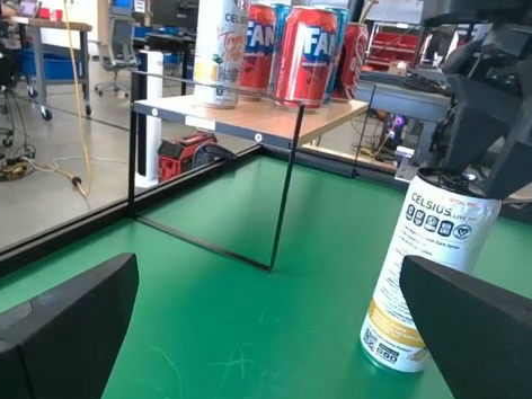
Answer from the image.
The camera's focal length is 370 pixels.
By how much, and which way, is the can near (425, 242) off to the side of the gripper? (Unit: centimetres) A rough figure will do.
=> Right 11 centimetres
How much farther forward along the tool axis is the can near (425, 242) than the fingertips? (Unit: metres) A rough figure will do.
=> 0.12 metres
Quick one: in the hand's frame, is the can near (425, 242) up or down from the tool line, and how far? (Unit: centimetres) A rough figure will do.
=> Down 5 centimetres
